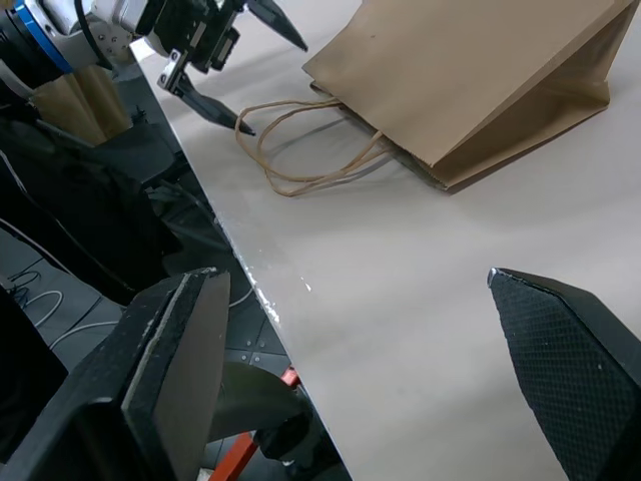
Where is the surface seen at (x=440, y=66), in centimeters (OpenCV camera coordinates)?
(8.4, -11.7, 26.5)

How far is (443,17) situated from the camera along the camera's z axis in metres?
0.280

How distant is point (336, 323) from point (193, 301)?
15.1 centimetres

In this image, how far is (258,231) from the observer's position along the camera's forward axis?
0.280 metres

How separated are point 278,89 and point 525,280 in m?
0.370

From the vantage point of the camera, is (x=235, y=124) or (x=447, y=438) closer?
(x=447, y=438)

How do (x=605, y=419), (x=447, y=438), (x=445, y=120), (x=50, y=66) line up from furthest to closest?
(x=50, y=66) → (x=445, y=120) → (x=447, y=438) → (x=605, y=419)

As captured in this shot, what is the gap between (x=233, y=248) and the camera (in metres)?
0.277

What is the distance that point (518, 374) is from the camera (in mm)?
89

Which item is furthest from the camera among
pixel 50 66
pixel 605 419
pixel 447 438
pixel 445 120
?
pixel 50 66

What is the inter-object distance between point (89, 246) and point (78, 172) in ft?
0.583

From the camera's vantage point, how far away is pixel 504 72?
0.228 meters

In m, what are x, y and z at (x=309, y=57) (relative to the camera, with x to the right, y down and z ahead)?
(-0.007, -0.201, 0.434)

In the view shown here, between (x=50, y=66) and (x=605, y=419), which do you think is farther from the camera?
(x=50, y=66)

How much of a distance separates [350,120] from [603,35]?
180 mm

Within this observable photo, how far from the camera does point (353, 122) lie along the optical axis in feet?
1.109

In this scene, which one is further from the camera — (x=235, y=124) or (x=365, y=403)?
(x=235, y=124)

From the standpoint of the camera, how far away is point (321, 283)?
0.777 ft

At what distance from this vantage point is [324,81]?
1.105 feet

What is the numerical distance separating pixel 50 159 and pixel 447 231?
0.943 meters

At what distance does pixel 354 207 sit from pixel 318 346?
10.2 centimetres

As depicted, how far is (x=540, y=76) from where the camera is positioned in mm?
219

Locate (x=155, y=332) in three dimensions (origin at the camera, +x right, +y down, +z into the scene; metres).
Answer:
(-0.026, 0.015, 0.064)
